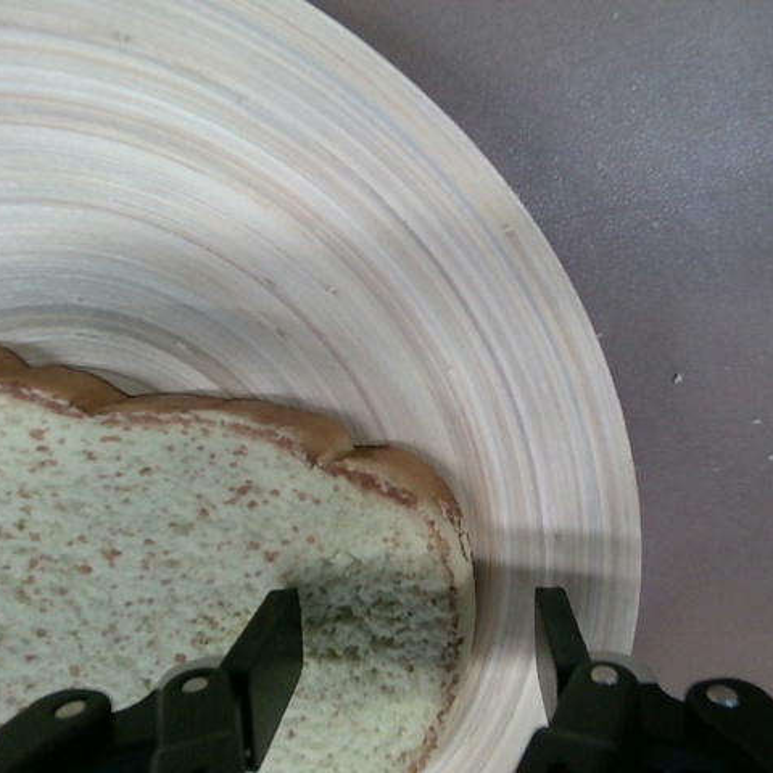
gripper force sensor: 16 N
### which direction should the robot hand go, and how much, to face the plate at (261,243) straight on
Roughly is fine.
left: 4 centimeters, then up: 10 centimeters

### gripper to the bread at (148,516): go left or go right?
left

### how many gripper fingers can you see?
two

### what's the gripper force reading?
The gripper force sensor reads 16 N.

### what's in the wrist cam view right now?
A slice of bread with a brown crust sits on a round, pale streaked plate on a greyish surface, with two black gripper fingers at the bottom of the view.

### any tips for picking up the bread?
Grip it gently near the edge, since it's soft and will squash or tear easily.

